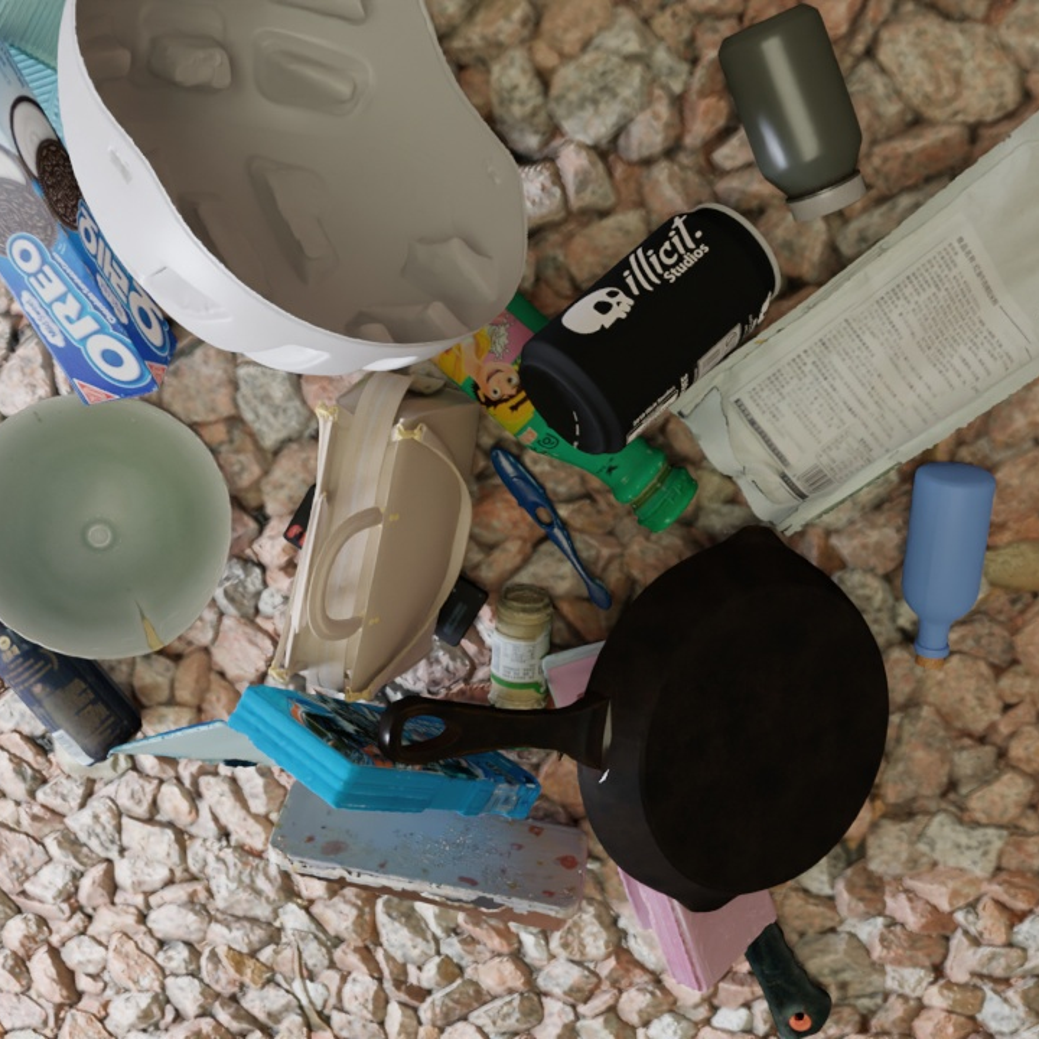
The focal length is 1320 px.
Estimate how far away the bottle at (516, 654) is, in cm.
89.5
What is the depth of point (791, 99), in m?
0.709
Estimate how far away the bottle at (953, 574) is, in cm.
83.0
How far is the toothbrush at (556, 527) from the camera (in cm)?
87.1
